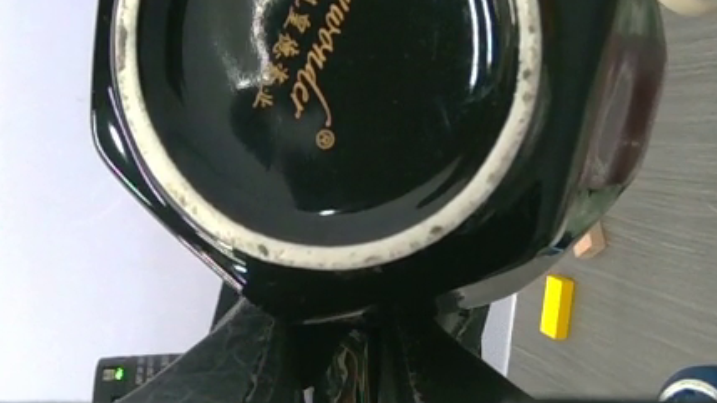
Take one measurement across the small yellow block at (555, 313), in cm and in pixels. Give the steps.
Actual span ≈ 5.3 cm
Edge pixels: (553, 338), (560, 277)
Span in pixels = sqrt((560 - 553)^2 + (338 - 277)^2) = 61 px
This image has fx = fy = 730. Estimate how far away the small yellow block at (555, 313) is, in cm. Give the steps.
Distance from the camera = focal length * actual span / span in pixels = 730 * 5.3 / 61 = 63.4 cm
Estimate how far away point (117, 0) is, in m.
0.093
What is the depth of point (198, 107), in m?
0.096
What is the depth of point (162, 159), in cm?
9.4
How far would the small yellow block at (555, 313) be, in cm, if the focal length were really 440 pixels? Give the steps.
Distance from the camera = focal length * actual span / span in pixels = 440 * 5.3 / 61 = 38.2 cm
